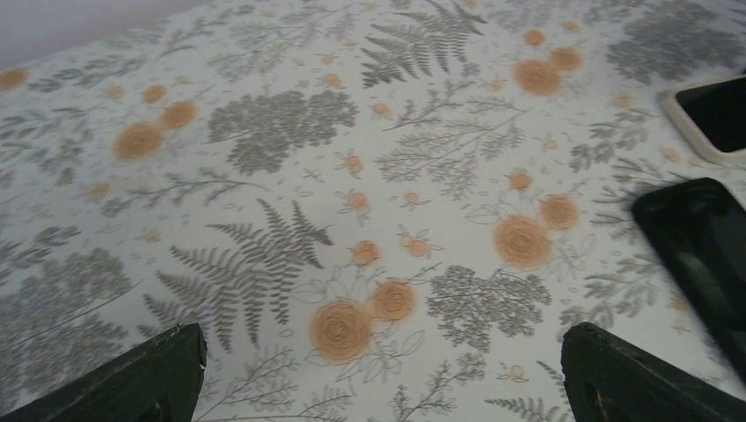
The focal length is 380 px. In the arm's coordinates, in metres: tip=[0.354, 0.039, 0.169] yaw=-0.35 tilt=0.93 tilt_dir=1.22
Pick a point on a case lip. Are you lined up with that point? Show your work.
Case lip: pixel (719, 157)
Spot straight below the gripper: (384, 387)
Error right in the picture ≈ 0.280 m
Error up in the picture ≈ 0.171 m
Picture right, in the arm's axes = (cos(yaw), sin(yaw)) = (cos(-0.35), sin(-0.35)) = (0.939, -0.343)
Picture up, in the arm's axes = (-sin(yaw), cos(yaw)) = (0.343, 0.939)
Move = error right * picture right + error up * picture up = 0.280 * (0.939, -0.343) + 0.171 * (0.343, 0.939) = (0.322, 0.065) m
New position = tip + move = (0.354, 0.039) + (0.322, 0.065) = (0.676, 0.104) m
Distance to move = sqrt(0.322^2 + 0.065^2) = 0.328 m
Lined up (within 0.02 m)? 0.328 >= 0.02, so no
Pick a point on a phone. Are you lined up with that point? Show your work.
Phone: pixel (705, 105)
Spot straight below the gripper: (384, 387)
Error right in the picture ≈ 0.287 m
Error up in the picture ≈ 0.224 m
Picture right, in the arm's axes = (cos(yaw), sin(yaw)) = (cos(-0.35), sin(-0.35)) = (0.939, -0.343)
Picture up, in the arm's axes = (-sin(yaw), cos(yaw)) = (0.343, 0.939)
Move = error right * picture right + error up * picture up = 0.287 * (0.939, -0.343) + 0.224 * (0.343, 0.939) = (0.346, 0.112) m
New position = tip + move = (0.354, 0.039) + (0.346, 0.112) = (0.700, 0.151) m
Distance to move = sqrt(0.346^2 + 0.112^2) = 0.364 m
Lined up (within 0.02 m)? 0.364 >= 0.02, so no
